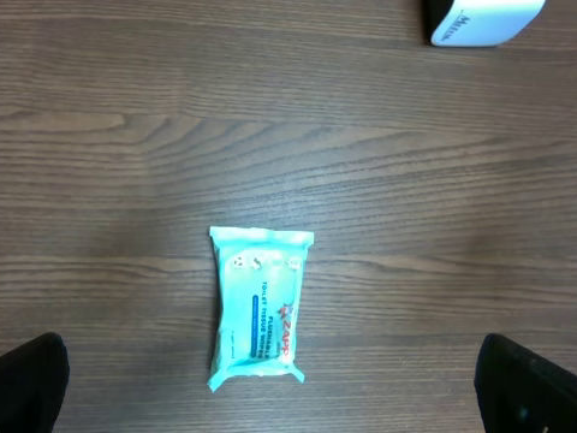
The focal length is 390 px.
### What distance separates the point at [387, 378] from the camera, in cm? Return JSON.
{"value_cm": 36}

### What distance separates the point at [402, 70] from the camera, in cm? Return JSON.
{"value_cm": 39}

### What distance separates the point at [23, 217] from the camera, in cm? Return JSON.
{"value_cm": 30}

